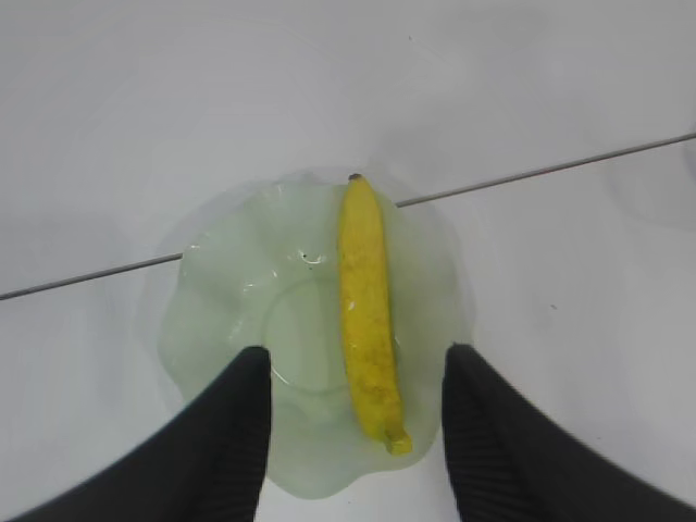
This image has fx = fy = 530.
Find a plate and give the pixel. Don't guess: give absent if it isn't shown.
219,327
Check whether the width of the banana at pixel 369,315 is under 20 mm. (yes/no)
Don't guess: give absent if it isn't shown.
no
